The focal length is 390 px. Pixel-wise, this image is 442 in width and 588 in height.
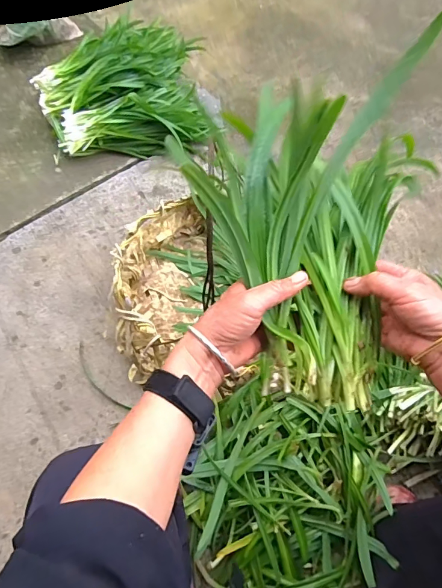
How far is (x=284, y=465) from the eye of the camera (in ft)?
2.02

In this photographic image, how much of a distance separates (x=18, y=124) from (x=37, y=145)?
106 millimetres

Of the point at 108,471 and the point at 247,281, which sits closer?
the point at 108,471

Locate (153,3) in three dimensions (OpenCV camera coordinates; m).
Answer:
(-0.248, -1.064, 1.436)

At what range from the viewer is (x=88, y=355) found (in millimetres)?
791

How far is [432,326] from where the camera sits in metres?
0.32

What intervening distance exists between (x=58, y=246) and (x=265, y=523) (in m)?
0.71

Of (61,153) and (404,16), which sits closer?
(61,153)

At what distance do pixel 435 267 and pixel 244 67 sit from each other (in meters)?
0.86

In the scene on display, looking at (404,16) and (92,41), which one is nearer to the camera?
(92,41)

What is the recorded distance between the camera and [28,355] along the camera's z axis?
787 millimetres

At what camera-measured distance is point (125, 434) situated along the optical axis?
0.30 metres

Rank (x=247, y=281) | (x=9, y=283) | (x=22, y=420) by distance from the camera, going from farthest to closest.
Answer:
(x=9, y=283) → (x=22, y=420) → (x=247, y=281)

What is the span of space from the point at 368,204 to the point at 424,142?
95.3cm

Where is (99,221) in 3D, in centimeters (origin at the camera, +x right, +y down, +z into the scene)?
(-28.6, -17.1, 92.4)

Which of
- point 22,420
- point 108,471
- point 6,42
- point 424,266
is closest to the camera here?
point 108,471

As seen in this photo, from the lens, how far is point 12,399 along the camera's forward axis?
2.482 feet

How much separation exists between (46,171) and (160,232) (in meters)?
0.40

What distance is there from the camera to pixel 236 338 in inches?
13.52

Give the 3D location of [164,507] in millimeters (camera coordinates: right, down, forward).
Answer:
(-42, 158, 291)

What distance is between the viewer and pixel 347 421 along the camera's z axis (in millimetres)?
675

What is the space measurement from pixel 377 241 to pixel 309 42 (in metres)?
1.26

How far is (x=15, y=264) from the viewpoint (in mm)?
886
